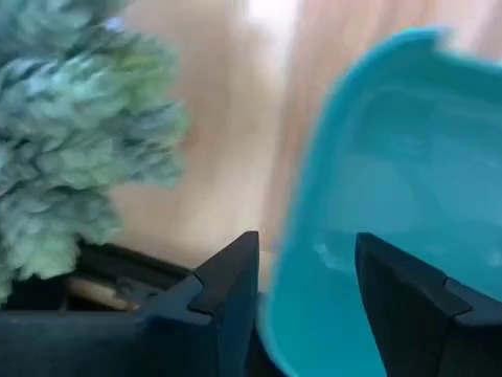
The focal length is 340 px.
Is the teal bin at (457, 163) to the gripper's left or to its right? The lateral correction needed for the teal bin at (457, 163) is to the right.
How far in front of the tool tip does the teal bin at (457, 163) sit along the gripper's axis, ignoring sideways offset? The gripper's remaining advance to be level with the teal bin at (457, 163) is 8.1 centimetres.
